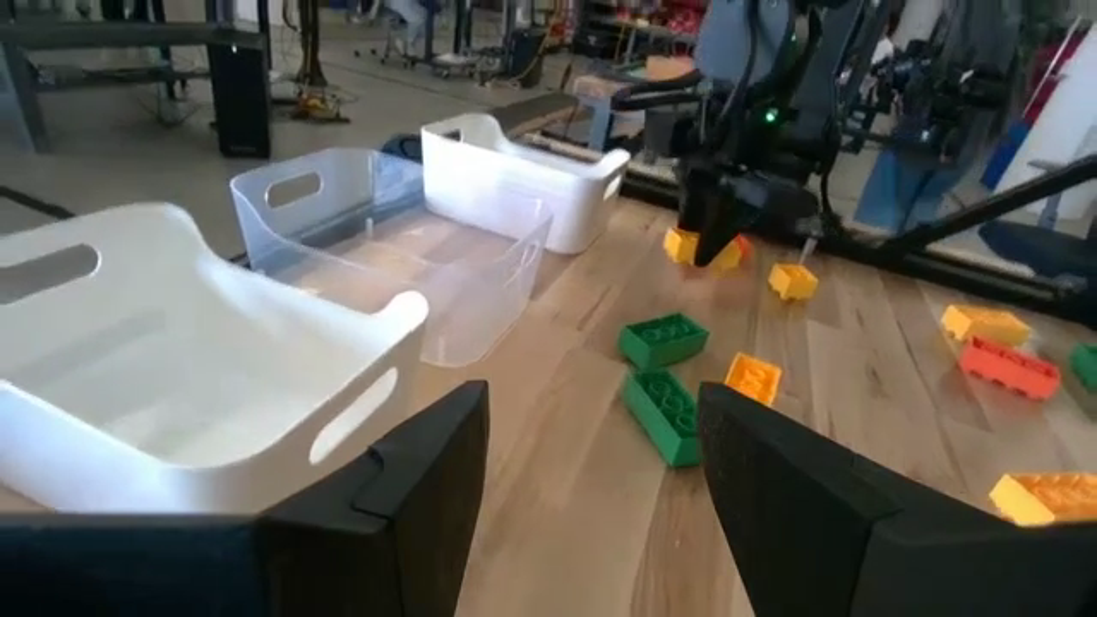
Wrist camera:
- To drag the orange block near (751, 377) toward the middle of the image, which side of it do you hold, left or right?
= left
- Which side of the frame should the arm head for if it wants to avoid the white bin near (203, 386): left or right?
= right
